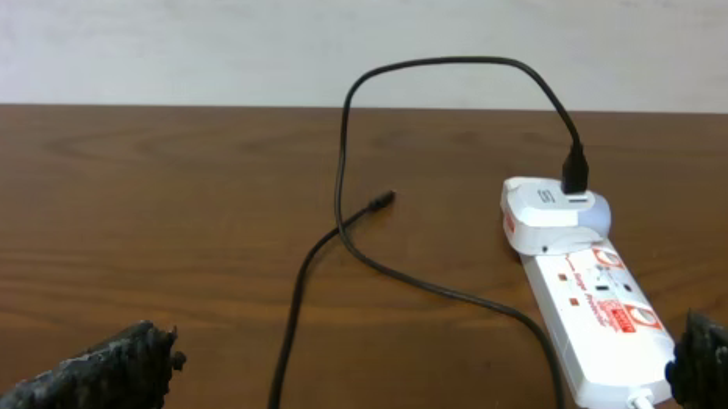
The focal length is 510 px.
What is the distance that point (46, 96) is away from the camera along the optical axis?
62.0 centimetres

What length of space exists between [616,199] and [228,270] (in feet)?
1.08

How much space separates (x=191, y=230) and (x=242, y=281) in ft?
0.26

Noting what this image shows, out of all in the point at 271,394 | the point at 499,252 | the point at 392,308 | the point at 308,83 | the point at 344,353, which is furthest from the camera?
the point at 308,83

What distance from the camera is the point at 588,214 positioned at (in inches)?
12.67

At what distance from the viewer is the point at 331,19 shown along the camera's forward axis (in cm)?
55.3

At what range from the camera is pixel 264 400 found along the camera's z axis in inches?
11.26

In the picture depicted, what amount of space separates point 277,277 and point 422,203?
0.14 meters

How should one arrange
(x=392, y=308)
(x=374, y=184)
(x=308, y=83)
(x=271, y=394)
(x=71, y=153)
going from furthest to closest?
(x=308, y=83)
(x=71, y=153)
(x=374, y=184)
(x=392, y=308)
(x=271, y=394)

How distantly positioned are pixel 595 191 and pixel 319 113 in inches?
12.56

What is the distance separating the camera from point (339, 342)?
316mm

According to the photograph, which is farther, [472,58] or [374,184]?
[472,58]

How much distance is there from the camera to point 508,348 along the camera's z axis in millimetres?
305

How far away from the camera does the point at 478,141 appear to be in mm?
528

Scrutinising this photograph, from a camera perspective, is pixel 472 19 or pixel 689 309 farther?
pixel 472 19

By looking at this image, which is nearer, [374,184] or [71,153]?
[374,184]

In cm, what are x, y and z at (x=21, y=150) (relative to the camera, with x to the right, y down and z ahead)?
(-34.2, -5.5, 53.6)

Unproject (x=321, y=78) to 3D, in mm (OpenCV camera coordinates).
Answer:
(-49, -147, 591)

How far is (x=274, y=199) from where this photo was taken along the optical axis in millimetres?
449

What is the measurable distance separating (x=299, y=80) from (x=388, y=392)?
40.7cm

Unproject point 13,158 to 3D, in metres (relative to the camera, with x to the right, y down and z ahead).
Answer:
(-0.341, -0.046, 0.524)

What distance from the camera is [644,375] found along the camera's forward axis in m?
0.26
